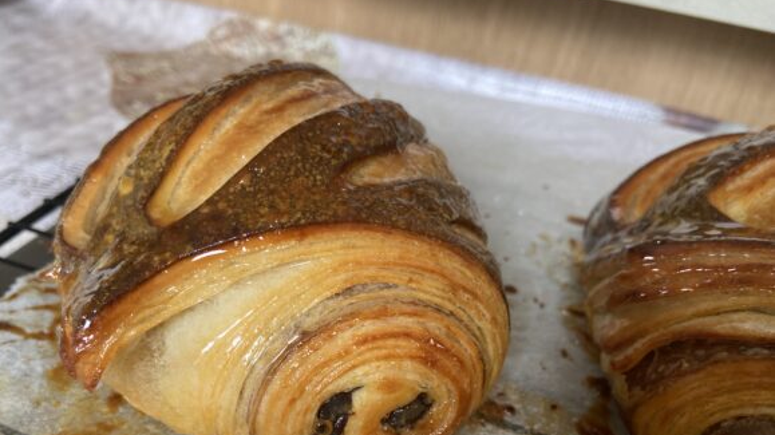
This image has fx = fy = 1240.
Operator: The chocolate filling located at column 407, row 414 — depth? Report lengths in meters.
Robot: 0.258 meters
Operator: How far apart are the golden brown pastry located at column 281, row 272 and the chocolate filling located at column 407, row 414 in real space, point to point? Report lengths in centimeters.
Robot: 4.0 centimeters
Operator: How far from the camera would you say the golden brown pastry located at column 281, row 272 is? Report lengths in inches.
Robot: 9.7 inches
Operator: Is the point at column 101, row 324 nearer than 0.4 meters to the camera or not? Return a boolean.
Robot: true
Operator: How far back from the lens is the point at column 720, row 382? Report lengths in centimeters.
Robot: 25.7 centimeters
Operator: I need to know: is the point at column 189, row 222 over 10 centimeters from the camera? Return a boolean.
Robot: true
